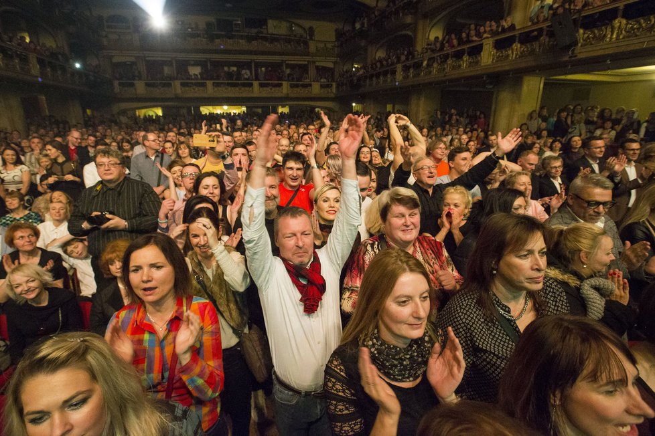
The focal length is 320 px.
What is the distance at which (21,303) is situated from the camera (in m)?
2.39

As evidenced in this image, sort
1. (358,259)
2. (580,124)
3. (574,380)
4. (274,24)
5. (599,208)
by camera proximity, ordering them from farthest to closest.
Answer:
(274,24), (580,124), (599,208), (358,259), (574,380)

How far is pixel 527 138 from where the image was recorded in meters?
7.71

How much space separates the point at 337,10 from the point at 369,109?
958 cm

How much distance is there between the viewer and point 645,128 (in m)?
7.59

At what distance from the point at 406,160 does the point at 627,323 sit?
2.35m

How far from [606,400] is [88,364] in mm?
1786

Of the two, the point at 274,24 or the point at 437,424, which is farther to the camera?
the point at 274,24

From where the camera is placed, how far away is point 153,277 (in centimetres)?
160

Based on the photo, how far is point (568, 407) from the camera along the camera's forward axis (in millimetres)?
1079

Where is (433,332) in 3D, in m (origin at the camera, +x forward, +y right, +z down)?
(1.62, 0.54, 0.59)

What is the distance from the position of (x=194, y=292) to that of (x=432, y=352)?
143cm

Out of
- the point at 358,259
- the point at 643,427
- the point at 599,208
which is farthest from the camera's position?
the point at 599,208

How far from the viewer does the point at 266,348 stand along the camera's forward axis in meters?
2.07

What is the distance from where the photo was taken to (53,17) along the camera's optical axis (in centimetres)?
1838

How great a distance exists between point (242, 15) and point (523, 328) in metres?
31.5

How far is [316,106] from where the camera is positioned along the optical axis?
27125 millimetres

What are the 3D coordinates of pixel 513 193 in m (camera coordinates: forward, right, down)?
(2.63, 1.54, -0.20)

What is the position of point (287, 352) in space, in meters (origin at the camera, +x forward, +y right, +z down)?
(1.75, -0.22, 0.74)

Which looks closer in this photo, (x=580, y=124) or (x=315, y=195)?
(x=315, y=195)

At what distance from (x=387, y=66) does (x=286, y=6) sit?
1269 centimetres

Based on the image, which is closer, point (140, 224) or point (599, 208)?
point (599, 208)

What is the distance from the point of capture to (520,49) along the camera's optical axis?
9.62 meters
